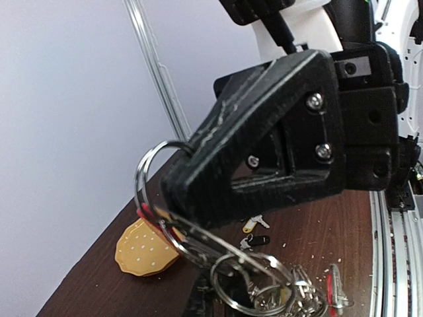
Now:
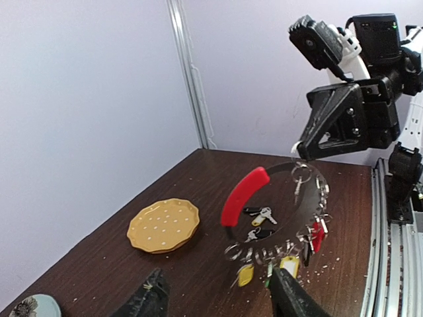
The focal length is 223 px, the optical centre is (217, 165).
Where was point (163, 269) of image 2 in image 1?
[157, 292]
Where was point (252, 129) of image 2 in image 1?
hidden
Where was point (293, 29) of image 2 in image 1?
moved
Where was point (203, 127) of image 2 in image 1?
[180, 127]
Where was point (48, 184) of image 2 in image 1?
[26, 218]
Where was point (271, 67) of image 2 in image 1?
[243, 54]
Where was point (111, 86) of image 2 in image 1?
[74, 102]
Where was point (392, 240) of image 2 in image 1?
[394, 230]
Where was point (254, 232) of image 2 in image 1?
[246, 240]
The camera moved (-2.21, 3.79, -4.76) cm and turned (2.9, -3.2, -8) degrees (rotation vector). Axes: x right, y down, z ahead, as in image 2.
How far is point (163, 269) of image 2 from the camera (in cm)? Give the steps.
In image 1: (157, 292)
Lens distortion: too large to triangulate
Estimated depth ≈ 43.9 cm
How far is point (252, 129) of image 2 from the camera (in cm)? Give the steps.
In image 1: hidden, so can't triangulate
Estimated depth ≈ 86.6 cm
